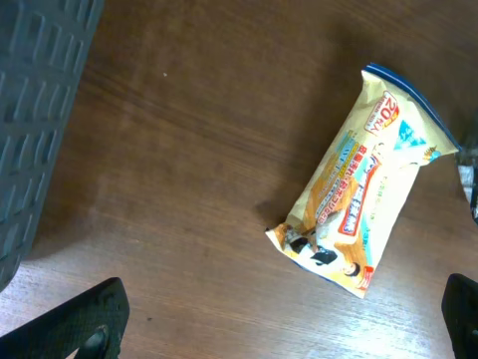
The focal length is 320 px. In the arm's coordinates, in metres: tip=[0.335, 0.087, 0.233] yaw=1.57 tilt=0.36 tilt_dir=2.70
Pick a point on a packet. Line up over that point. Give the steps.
Packet: at (393, 136)
Spot straight below the gripper: (250, 181)
Offset right in the picture ≈ 0.134 m
Offset up in the picture ≈ 0.047 m
Picture right, in the arm's axes = (cos(yaw), sin(yaw)) = (cos(1.57), sin(1.57)) = (0.001, 1.000)
Picture up, in the arm's axes = (-sin(yaw), cos(yaw)) = (-1.000, 0.001)
Move = offset right × picture right + offset up × picture up = 0.134 × (0.001, 1.000) + 0.047 × (-1.000, 0.001) = (-0.047, 0.134) m
Goal = tip + move = (0.335, 0.087) + (-0.047, 0.134) = (0.288, 0.221) m
Distance to move = √((-0.047)² + 0.134²) = 0.142 m
Lined up before moving (within 0.02 m)? 0.142 ≥ 0.02, so no
